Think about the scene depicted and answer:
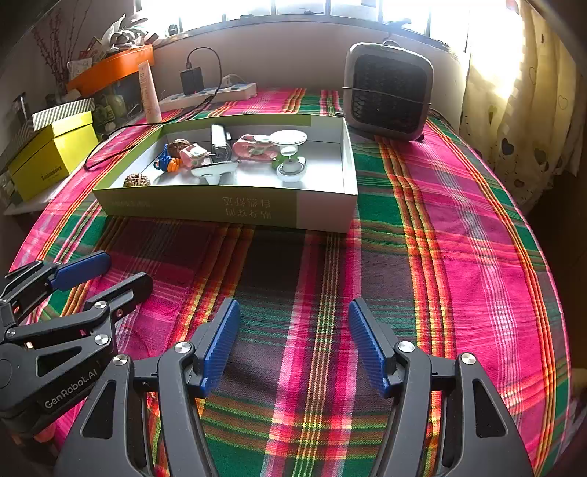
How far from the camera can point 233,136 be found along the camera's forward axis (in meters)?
0.25

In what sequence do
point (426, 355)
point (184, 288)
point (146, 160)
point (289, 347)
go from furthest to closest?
1. point (146, 160)
2. point (184, 288)
3. point (289, 347)
4. point (426, 355)

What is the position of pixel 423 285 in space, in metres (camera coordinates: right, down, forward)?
(0.088, 0.027, 0.131)

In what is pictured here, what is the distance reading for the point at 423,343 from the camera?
0.351ft

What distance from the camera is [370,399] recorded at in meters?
0.09

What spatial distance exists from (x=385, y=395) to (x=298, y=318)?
0.07 metres

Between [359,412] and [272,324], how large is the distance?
2.70 inches

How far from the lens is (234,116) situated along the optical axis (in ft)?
0.76

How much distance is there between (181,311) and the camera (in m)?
0.12

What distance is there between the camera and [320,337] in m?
0.12

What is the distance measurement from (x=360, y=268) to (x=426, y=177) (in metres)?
0.16

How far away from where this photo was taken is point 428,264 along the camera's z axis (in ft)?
0.46

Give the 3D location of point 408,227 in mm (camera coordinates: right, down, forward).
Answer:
(93, -15, 163)

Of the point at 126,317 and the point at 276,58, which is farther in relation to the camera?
the point at 276,58

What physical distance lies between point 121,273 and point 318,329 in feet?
0.50

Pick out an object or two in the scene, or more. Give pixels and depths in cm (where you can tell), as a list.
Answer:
- shallow green-and-white cardboard box (228, 209): 15.4 cm
- curtain (514, 92)
- grey fan heater (389, 92): 21.5 cm

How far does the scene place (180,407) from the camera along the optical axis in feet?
0.15

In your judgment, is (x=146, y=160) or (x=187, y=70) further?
(x=187, y=70)
